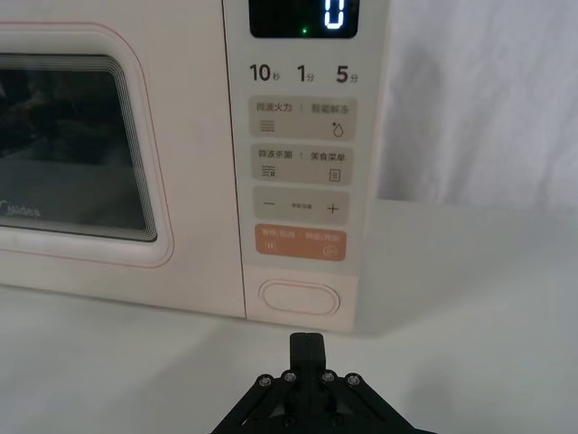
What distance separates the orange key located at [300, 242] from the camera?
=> 229 millimetres
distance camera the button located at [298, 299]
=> 252 millimetres
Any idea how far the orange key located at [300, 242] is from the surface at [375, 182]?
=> 369 millimetres
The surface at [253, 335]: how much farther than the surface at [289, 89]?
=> 90 millimetres
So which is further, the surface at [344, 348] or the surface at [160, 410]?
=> the surface at [344, 348]
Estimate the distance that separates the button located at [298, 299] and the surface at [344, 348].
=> 54 millimetres
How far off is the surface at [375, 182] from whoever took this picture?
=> 566 millimetres
